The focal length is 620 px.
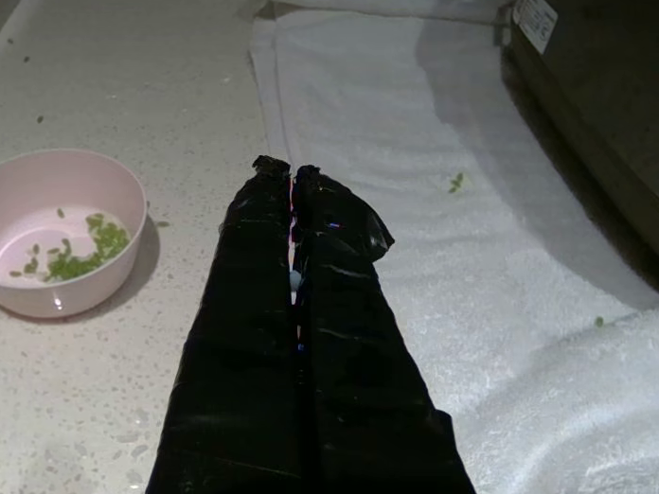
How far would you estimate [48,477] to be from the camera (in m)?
0.29

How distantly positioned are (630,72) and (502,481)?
25.0cm

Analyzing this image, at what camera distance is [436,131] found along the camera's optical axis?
52.3 cm

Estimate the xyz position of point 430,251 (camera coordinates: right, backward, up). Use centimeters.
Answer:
(6.6, -43.0, -0.3)

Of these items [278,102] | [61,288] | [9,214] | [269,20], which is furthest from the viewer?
[269,20]

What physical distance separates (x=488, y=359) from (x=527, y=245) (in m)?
0.10

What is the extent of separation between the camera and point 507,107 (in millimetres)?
552

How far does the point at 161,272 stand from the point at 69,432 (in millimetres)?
119

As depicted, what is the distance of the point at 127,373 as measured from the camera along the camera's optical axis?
1.110 ft

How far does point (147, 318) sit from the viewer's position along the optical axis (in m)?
0.37

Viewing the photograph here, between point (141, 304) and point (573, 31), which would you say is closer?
point (141, 304)

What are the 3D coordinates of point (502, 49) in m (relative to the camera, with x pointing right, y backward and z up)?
(0.158, -0.606, 0.183)

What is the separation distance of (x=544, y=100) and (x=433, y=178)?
0.10 m

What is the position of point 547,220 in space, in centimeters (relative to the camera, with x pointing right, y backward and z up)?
(15.0, -46.1, 1.8)

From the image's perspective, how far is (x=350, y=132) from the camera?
51.2 centimetres

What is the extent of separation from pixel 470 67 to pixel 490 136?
9.7cm

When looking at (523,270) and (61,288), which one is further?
(523,270)

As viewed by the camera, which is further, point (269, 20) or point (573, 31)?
point (269, 20)

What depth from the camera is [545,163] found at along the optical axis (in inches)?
19.84

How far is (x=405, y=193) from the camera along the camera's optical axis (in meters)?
0.47

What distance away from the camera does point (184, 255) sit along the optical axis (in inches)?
15.89

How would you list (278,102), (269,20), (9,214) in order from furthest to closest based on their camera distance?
1. (269,20)
2. (278,102)
3. (9,214)

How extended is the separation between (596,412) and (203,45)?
445mm
